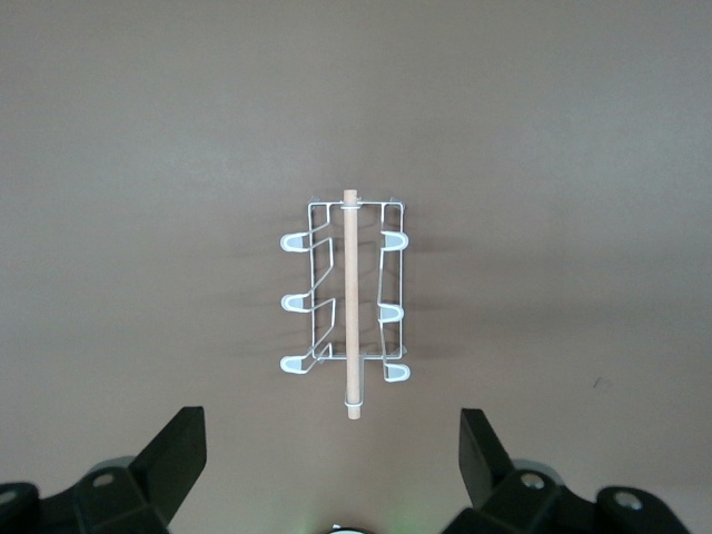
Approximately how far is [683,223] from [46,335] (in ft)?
3.143

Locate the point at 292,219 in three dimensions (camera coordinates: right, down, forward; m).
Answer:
(-0.097, -0.075, 0.620)

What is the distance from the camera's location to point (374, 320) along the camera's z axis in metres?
0.639

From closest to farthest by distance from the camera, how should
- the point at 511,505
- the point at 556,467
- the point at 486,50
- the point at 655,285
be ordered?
the point at 511,505
the point at 486,50
the point at 655,285
the point at 556,467

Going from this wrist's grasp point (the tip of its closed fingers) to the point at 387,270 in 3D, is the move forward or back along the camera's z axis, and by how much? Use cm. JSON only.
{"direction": "forward", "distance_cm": 46.1}

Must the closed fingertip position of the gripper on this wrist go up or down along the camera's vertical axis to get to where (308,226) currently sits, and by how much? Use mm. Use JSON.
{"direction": "up", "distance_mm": 127}

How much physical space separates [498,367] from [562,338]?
102 mm

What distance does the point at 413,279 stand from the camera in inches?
24.73

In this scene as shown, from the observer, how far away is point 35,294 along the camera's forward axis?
0.649m

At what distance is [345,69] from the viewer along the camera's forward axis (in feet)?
1.917

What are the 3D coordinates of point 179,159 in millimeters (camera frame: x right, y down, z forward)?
(-256, -160, 611)

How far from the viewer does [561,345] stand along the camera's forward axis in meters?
0.637

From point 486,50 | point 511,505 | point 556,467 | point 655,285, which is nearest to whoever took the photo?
point 511,505

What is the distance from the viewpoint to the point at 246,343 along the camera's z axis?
65.2cm

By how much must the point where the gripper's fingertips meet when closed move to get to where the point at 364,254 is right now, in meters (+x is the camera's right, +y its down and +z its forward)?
(0.017, -0.088, 0.459)

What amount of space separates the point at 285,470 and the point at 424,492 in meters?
0.224

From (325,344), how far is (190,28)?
480 mm

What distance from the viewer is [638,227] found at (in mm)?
606

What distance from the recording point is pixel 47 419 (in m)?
0.682

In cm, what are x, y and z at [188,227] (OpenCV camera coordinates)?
(-24.9, -6.5, 62.7)

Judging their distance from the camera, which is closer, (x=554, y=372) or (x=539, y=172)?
(x=539, y=172)

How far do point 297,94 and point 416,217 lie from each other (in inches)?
9.35

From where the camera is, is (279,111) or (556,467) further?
(556,467)

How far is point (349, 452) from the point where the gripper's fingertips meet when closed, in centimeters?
55.7

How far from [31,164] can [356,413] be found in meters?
0.582

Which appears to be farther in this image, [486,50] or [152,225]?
[152,225]

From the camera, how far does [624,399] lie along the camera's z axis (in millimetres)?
648
